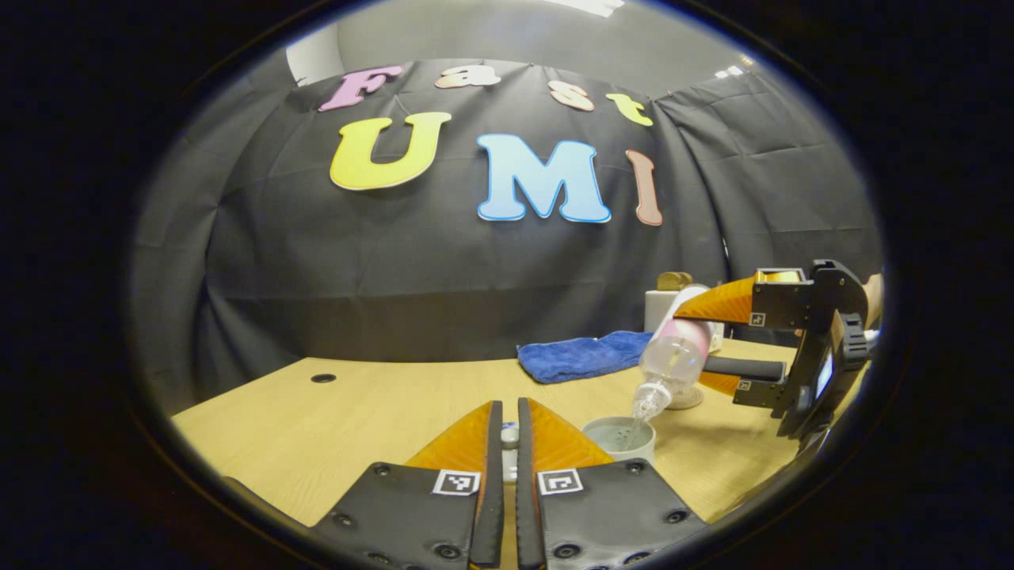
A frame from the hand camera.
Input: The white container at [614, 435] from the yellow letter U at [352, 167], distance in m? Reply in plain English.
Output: That's roughly 0.805 m.
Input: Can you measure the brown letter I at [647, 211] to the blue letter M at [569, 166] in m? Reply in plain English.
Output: Around 0.313 m.
